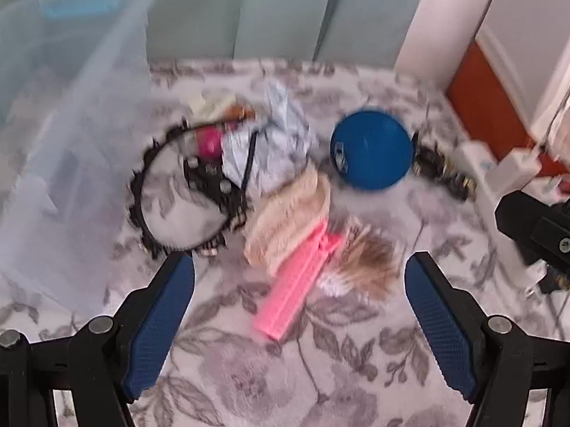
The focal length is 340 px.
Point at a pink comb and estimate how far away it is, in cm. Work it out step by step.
Location: (299, 285)
Opposite edges: (279, 267), (313, 289)
Apparent size = sqrt((313 - 279)^2 + (289 - 267)^2) = 40 px
Real size: about 3.2 cm
Depth = focal length * real size / apparent size = 340 * 3.2 / 40 = 27.2 cm
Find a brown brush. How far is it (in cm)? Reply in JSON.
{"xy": [366, 263], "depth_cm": 28.2}
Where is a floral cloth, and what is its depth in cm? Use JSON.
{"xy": [288, 396], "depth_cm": 22.2}
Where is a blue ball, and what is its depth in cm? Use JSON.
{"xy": [371, 149], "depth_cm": 30.5}
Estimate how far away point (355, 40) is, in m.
0.448
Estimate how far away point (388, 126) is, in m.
0.308
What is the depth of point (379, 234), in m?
0.318
